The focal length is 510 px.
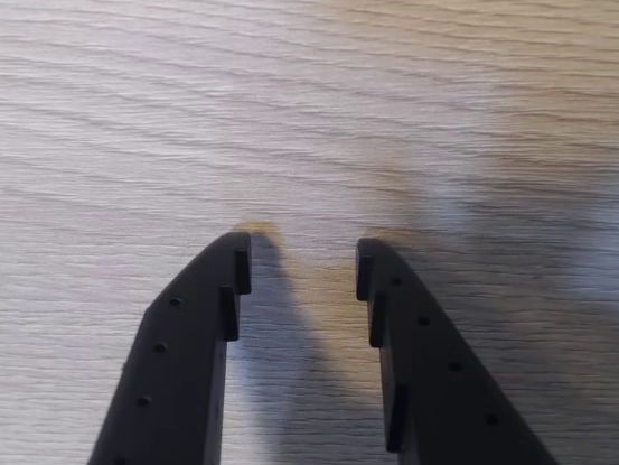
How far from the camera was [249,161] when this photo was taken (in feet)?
0.400

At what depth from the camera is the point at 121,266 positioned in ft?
0.416

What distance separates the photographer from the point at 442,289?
131 millimetres

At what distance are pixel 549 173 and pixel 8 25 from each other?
154 mm

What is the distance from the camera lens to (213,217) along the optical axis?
0.410 ft

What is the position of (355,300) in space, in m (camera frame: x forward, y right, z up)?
(0.132, 0.012, -0.018)

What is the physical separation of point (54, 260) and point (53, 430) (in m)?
0.058

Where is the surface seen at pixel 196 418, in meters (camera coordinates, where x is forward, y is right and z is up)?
(0.072, -0.017, -0.029)

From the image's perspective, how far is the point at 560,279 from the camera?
12.7cm

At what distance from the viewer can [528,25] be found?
11.7 cm

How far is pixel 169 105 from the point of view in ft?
0.394

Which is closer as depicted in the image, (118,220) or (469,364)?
(469,364)

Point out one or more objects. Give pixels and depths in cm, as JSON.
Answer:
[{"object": "table", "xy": [115, 86], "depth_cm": 11.9}]

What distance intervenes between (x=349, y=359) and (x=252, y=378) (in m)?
0.027

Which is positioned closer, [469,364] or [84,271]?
[469,364]

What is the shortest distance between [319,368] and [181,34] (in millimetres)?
94

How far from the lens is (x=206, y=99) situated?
11.9 centimetres
